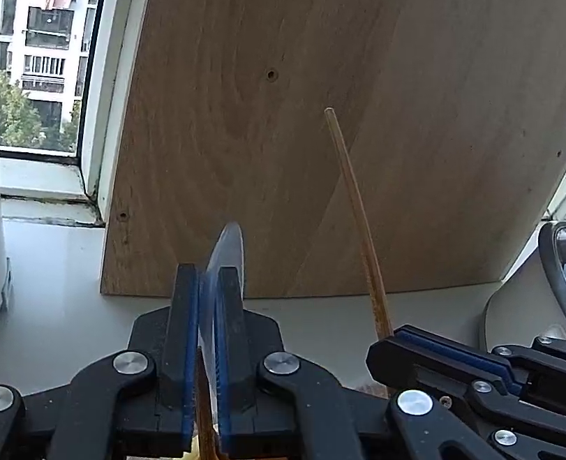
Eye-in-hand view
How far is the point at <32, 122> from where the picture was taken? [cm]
I'd say 35.2 centimeters.
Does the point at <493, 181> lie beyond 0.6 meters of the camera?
No
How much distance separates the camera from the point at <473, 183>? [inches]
The depth is 16.5 inches.
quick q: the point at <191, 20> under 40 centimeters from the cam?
Yes
